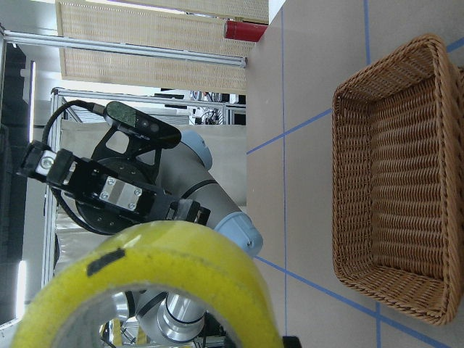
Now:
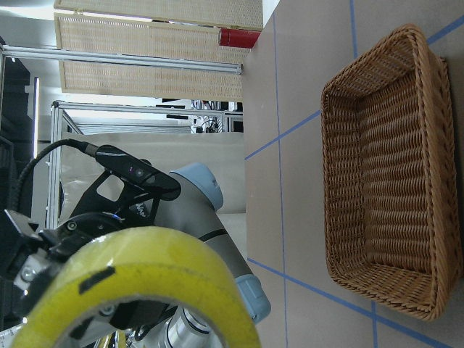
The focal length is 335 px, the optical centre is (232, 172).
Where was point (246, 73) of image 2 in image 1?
[251, 67]
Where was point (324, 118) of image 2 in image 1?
[335, 120]
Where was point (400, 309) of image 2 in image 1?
[409, 313]
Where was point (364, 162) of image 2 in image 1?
[373, 166]
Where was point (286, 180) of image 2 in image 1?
[290, 178]
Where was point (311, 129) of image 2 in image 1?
[318, 128]
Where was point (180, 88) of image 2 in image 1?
[181, 79]
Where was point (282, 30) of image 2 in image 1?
[290, 26]
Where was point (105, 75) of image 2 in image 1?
[106, 63]
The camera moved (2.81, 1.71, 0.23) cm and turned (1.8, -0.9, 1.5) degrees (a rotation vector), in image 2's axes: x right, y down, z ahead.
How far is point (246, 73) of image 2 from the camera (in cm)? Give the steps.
Same point in image 1: (251, 67)
Lens distortion: small
Without the rotation = (251, 67) rotated by (-1.8, 0.9, -1.5) degrees = (253, 78)
Shift in x = 253 - 246 = 7 px, too small to triangulate
Depth by eye ≈ 136.5 cm
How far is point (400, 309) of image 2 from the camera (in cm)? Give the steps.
Same point in image 1: (409, 313)
Lens distortion: small
Without the rotation = (409, 313) rotated by (-1.8, 0.9, -1.5) degrees = (422, 322)
Shift in x = 422 - 400 = 22 px
Pixels from centre = 422 - 232 = 190 px
Depth = (focal length * move right - pixels from centre * move ahead) / shift = (335 * 2.81 - 190 * 0.23) / 22 = (941.35 - 43.7) / 22 = 897.65 / 22 = 40.8 cm
